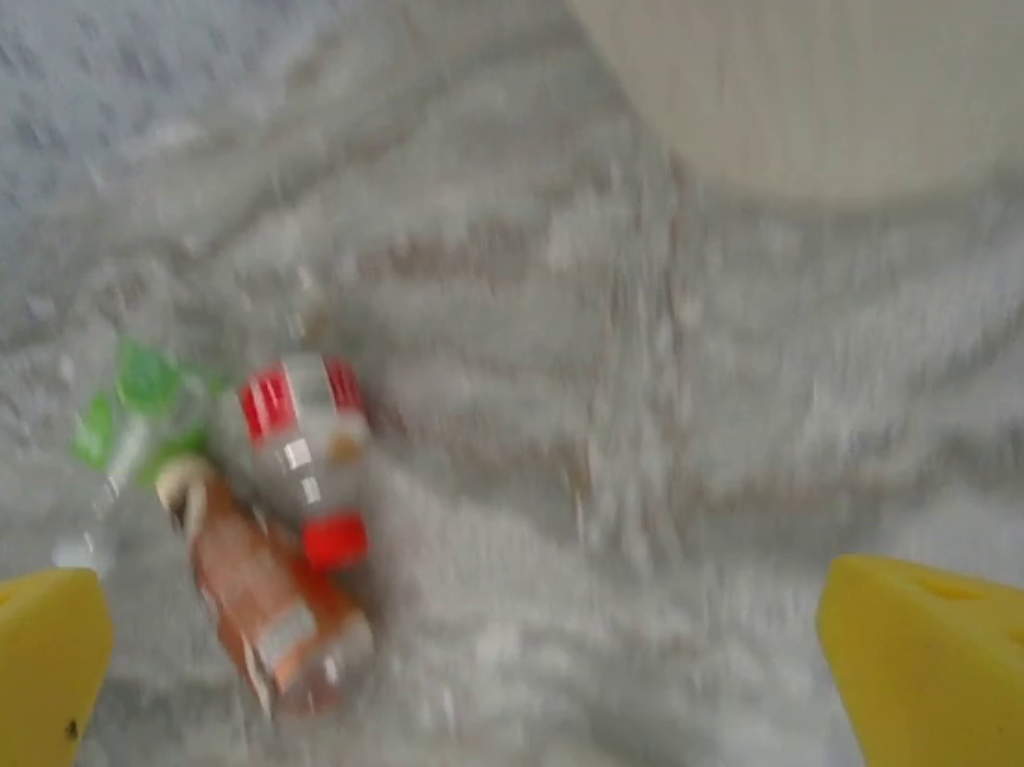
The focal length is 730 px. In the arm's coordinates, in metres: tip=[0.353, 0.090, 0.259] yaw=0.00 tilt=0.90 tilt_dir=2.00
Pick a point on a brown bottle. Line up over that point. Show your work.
Brown bottle: pixel (294, 636)
Going straight down, the gripper lands at: (739, 588)
Error right in the image ≈ -0.177 m
Error up in the image ≈ -0.016 m
Image right, in the arm's axes = (cos(yaw), sin(yaw)) = (cos(0.00), sin(0.00)) = (1.000, 0.000)
Image up, in the arm's axes = (-sin(yaw), cos(yaw)) = (0.000, 1.000)
Move = error right × image right + error up × image up = -0.177 × (1.000, 0.000) + (-0.016) × (0.000, 1.000) = (-0.177, -0.016) m
New position = tip + move = (0.353, 0.090) + (-0.177, -0.016) = (0.176, 0.074) m
Length of the move = √((-0.177)² + (-0.016)²) = 0.178 m
Lined up already (within 0.02 m)? 0.178 ≥ 0.02, so no
